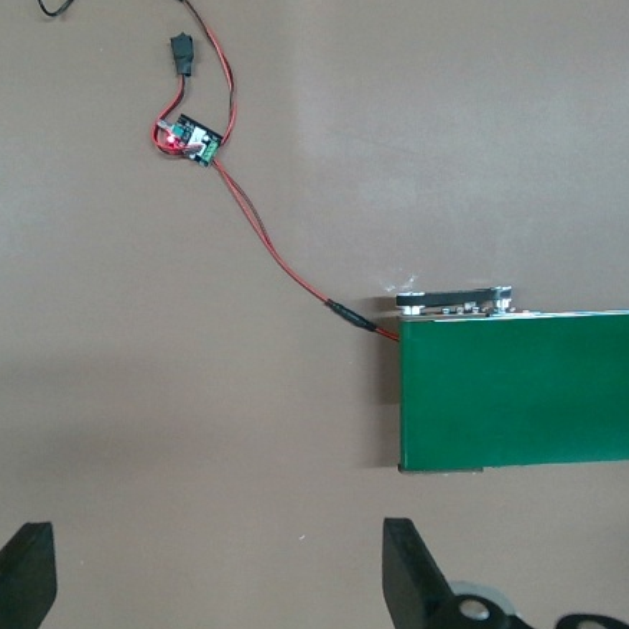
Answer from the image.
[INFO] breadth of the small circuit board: 35 mm
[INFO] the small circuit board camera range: 563 mm
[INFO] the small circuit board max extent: 49 mm
